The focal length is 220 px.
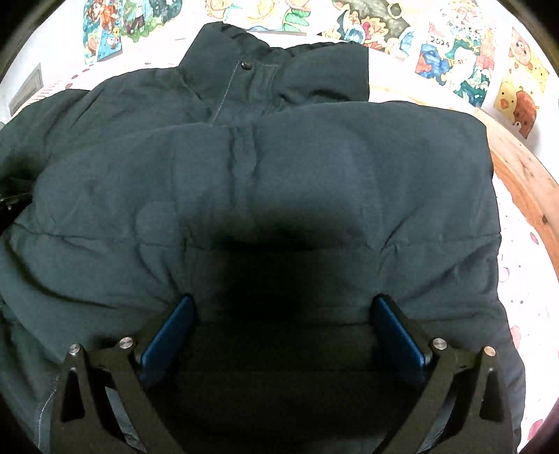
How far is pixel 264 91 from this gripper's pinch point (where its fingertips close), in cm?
18.4

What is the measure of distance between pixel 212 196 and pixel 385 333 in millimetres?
115

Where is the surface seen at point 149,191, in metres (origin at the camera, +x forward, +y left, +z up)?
(0.108, 0.079, 0.026)

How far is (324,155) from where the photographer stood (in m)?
0.11

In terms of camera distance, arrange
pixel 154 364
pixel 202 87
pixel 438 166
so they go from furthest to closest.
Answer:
pixel 202 87, pixel 438 166, pixel 154 364

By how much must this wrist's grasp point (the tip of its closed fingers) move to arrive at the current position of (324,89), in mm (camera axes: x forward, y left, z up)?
(43, -39, 178)

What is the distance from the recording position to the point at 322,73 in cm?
16.7

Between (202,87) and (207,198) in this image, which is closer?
(207,198)

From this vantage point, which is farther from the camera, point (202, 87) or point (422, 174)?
point (202, 87)

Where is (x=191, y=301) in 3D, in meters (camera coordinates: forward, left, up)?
(0.109, 0.051, -0.037)

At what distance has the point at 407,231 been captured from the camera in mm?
109

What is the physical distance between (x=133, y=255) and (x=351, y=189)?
131 millimetres

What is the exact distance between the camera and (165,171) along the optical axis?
0.11m

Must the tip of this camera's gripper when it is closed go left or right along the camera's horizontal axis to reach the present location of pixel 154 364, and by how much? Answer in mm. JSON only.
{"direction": "left", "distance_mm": 54}

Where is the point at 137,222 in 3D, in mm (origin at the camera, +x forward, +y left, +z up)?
(106, 86, 7)

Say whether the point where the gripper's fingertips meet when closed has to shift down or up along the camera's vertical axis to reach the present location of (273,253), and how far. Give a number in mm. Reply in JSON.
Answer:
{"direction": "up", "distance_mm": 27}

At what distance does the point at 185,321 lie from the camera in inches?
3.96

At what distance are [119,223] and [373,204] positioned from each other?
0.489ft

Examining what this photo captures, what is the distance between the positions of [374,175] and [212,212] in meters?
0.09

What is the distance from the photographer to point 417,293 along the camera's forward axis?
0.361 ft

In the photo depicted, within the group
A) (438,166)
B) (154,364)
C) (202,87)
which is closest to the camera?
(154,364)

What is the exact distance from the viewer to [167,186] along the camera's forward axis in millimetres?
109

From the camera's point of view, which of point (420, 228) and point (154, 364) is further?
point (420, 228)

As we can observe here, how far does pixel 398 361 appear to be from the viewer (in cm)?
7.7

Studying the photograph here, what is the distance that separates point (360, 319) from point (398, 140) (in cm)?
10.7

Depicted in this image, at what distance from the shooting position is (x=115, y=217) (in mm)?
104

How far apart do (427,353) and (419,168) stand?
100mm
